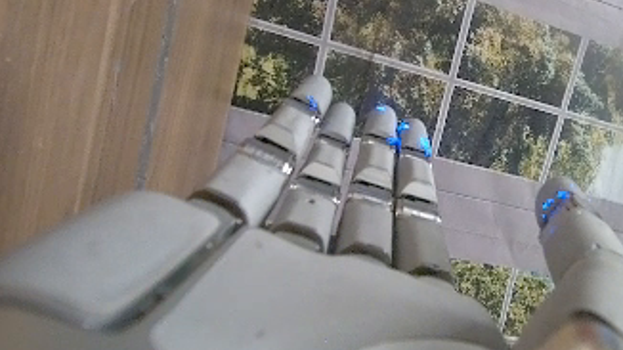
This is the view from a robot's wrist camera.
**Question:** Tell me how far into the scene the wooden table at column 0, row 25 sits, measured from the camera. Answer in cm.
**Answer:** 22.9cm

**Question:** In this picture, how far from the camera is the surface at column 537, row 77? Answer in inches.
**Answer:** 24.0in

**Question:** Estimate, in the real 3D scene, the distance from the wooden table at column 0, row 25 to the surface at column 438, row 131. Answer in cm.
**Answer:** 53.2cm

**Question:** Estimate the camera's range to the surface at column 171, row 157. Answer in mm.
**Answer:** 490mm

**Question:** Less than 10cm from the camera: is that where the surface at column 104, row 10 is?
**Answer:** no

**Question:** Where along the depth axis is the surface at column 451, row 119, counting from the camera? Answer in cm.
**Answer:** 64.1cm

